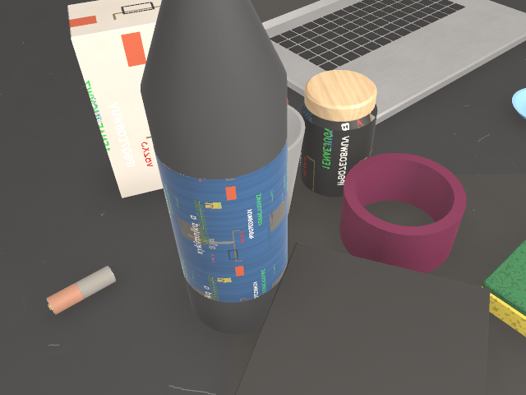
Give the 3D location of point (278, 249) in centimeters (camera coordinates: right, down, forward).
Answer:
(1.0, 3.3, 32.4)

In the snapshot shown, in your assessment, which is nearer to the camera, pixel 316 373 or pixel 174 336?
pixel 316 373

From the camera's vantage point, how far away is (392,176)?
1.431 feet

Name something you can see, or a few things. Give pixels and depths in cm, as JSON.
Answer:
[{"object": "jar", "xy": [336, 128], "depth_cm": 40.3}, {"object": "laptop", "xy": [389, 42], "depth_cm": 64.4}]

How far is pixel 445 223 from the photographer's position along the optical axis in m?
0.37

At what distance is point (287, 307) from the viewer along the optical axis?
329mm

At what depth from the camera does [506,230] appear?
1.399 ft

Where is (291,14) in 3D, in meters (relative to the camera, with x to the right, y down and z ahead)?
(0.039, -0.254, 0.702)

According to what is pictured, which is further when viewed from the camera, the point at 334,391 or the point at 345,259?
the point at 345,259

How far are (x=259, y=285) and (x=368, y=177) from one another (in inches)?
6.02

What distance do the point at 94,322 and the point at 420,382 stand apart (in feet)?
0.77

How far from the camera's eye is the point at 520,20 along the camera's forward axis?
2.213 ft

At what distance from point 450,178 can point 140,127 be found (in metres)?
0.26

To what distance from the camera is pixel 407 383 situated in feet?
0.95

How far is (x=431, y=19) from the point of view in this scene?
26.97 inches

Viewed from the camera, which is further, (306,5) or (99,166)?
(306,5)

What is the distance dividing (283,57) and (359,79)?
0.752ft

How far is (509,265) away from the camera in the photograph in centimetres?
36.8
